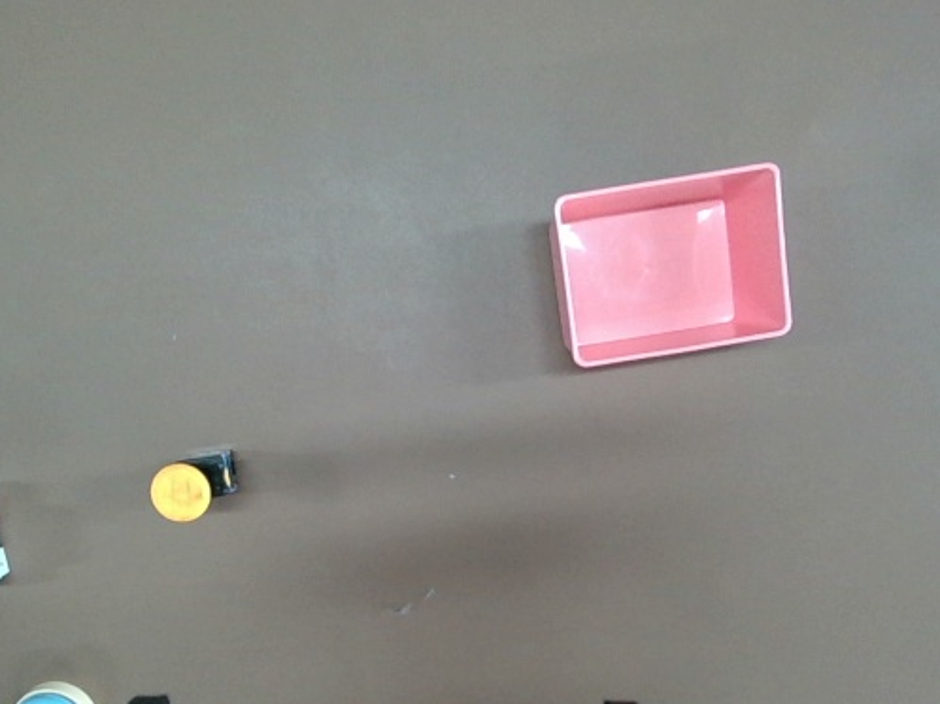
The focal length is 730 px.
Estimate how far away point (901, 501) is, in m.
0.57
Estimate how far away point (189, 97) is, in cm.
50.6
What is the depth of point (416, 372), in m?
0.54
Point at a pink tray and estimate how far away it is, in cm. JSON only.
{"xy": [671, 267], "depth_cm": 53.1}
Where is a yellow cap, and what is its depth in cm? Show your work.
Pixel: (180, 489)
Endpoints: (151, 492), (210, 492)
Size in the image = 210 - 151 = 59 px
True size ~ 3.8 cm
Distance from the camera = focal length * true size / size in the image = 730 * 3.8 / 59 = 47.0 cm
